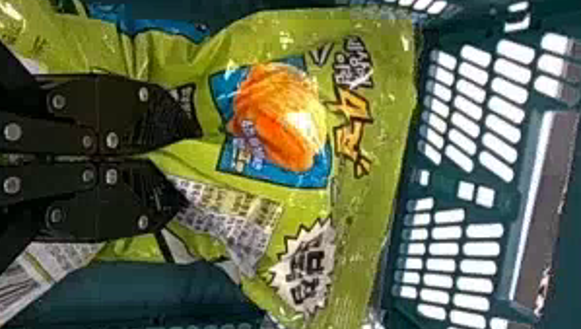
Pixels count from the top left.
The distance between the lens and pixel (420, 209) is 248 mm.
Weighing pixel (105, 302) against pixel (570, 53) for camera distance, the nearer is pixel (570, 53).
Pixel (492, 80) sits 201 mm from the camera.
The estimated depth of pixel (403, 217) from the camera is 263 mm.
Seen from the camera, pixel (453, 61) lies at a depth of 229 mm.
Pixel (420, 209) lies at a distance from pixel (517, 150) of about 76 mm.
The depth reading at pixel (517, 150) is 184 mm.
